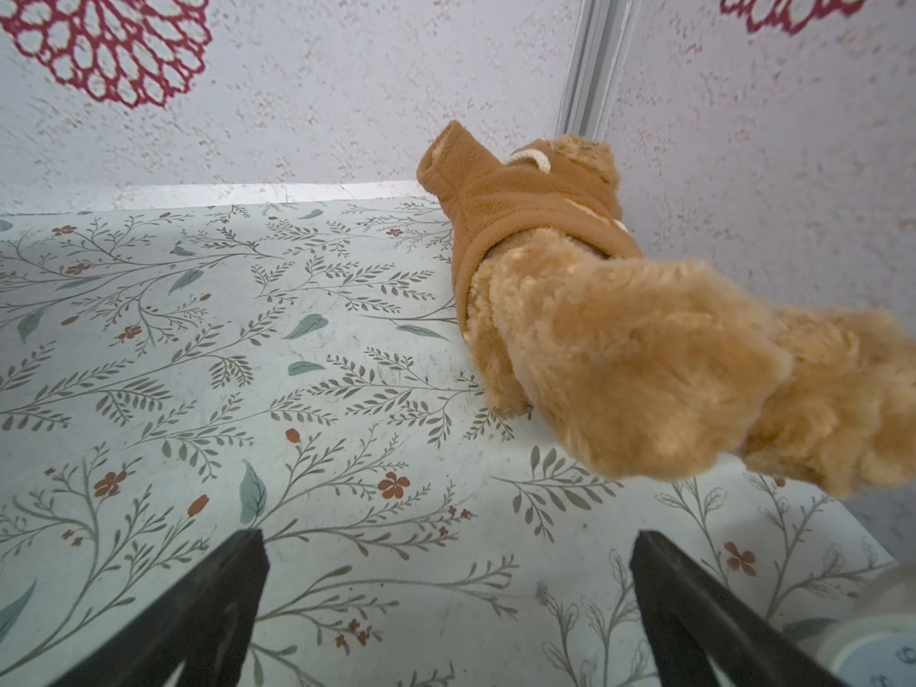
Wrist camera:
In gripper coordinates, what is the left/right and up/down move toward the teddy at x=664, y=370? In the end effector's frame, pointing the fingers straight at the teddy at x=664, y=370 calls for a shift of 5 cm right and 4 cm up.
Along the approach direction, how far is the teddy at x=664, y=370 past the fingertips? About 2 cm, forward only.
